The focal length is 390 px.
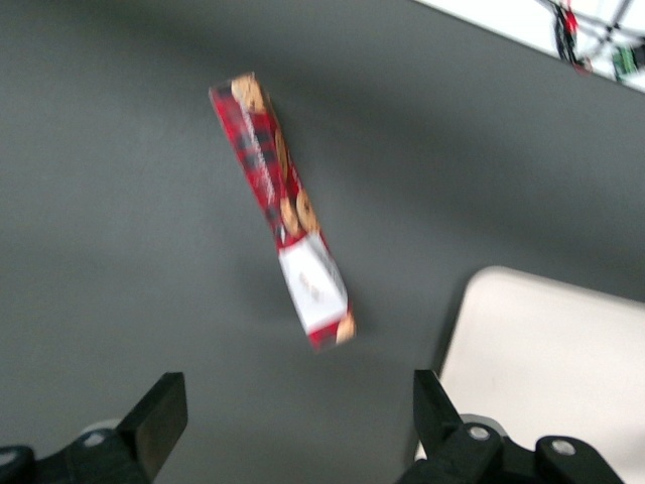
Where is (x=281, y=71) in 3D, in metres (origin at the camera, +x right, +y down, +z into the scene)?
(-0.044, -0.178, 0.393)

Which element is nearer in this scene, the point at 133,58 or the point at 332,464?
the point at 133,58

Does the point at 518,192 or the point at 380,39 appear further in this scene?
the point at 518,192

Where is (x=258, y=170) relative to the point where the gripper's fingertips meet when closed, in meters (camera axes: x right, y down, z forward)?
(-0.043, -0.115, 0.159)

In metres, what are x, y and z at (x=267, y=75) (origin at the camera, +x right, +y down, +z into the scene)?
(-0.058, -0.173, 0.392)

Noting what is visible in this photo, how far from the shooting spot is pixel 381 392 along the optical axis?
43.6cm

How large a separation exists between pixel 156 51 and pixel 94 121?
92 mm

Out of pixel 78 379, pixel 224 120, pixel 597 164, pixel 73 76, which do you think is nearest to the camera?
pixel 224 120

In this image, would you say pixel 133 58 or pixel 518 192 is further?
pixel 518 192

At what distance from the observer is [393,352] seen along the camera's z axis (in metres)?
0.433

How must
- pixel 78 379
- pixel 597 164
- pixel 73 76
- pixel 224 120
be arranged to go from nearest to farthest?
1. pixel 224 120
2. pixel 73 76
3. pixel 78 379
4. pixel 597 164

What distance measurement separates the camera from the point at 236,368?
419 millimetres

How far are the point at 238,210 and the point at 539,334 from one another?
36.5 centimetres

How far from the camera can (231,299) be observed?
412 millimetres

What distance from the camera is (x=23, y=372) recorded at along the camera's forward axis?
398 mm

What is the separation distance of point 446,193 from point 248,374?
0.290 metres

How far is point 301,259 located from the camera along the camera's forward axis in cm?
34.3

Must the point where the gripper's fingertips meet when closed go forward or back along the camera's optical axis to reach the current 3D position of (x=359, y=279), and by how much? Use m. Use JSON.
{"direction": "forward", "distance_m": 0.258}

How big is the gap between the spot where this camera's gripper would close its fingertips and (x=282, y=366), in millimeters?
273

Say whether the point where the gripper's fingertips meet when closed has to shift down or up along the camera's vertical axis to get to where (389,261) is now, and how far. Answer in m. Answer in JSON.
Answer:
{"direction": "up", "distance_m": 0.037}

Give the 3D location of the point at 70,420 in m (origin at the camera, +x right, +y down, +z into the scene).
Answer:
(-0.268, 0.182, 0.407)

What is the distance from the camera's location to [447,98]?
1.345 ft

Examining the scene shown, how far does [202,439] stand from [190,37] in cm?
41.6

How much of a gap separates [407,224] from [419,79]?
15.1 centimetres

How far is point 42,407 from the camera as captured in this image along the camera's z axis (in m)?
0.403

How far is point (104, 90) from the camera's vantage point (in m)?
0.379

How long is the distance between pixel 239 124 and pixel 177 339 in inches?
9.23
